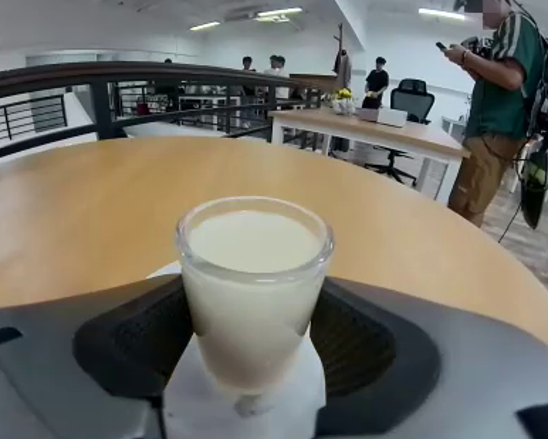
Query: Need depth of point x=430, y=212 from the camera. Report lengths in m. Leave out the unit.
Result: 0.272
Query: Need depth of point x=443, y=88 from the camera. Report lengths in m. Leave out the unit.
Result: 3.966
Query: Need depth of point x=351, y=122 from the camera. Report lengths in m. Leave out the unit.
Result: 0.974
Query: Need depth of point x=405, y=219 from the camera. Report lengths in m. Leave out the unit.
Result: 0.255
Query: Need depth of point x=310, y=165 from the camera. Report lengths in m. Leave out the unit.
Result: 0.393
